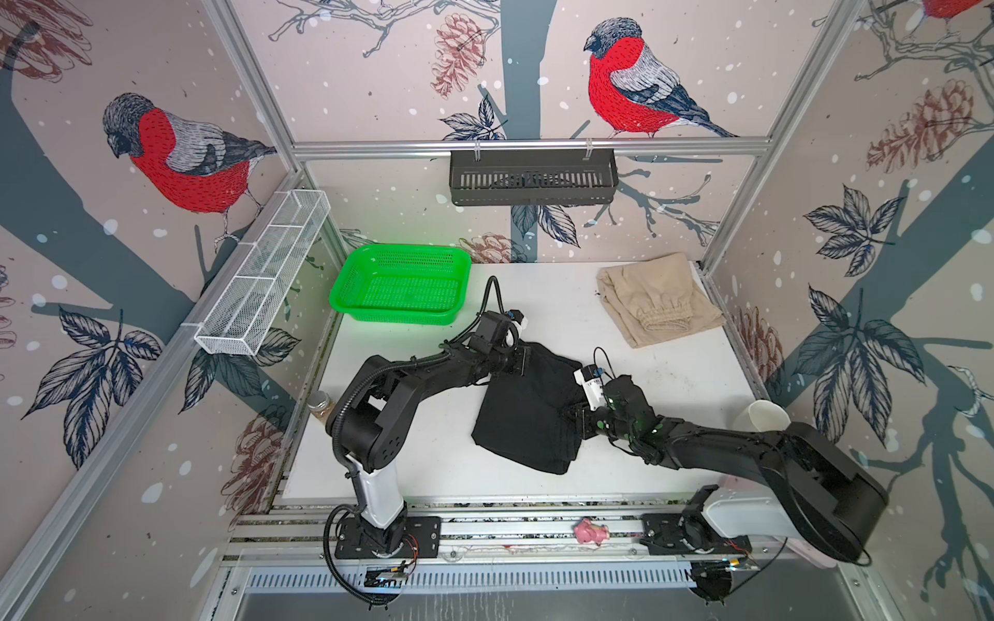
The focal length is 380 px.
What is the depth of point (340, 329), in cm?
107.6
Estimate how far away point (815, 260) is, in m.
0.81
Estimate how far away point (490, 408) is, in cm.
90.4
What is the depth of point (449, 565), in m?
0.72
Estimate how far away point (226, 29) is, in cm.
73.5
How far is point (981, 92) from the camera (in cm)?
51.8
